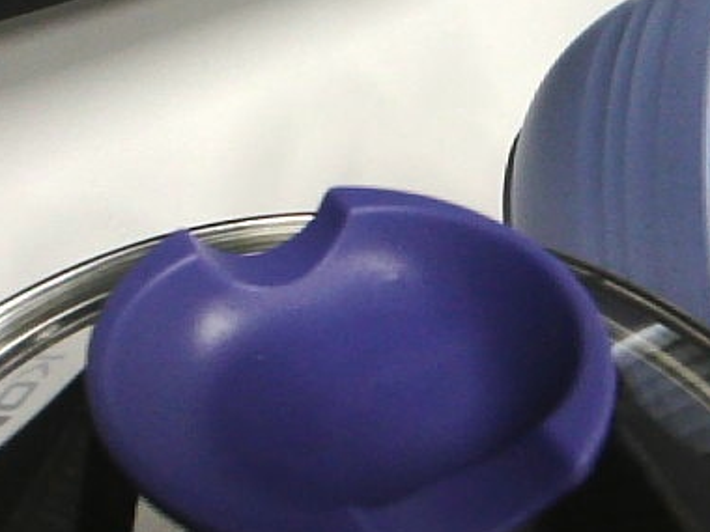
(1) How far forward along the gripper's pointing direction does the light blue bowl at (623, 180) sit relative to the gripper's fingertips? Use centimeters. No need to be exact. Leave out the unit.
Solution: 13
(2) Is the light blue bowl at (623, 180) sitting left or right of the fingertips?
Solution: right
